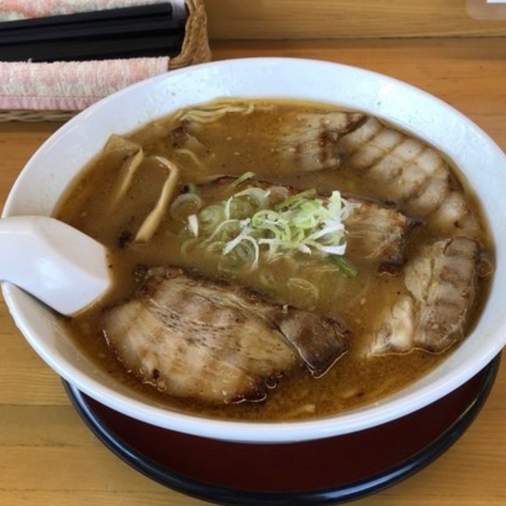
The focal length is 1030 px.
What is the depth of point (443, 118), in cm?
51.0
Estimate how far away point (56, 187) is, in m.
0.493
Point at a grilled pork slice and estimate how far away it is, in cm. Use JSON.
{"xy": [216, 338], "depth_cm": 42.0}
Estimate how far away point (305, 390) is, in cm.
42.0
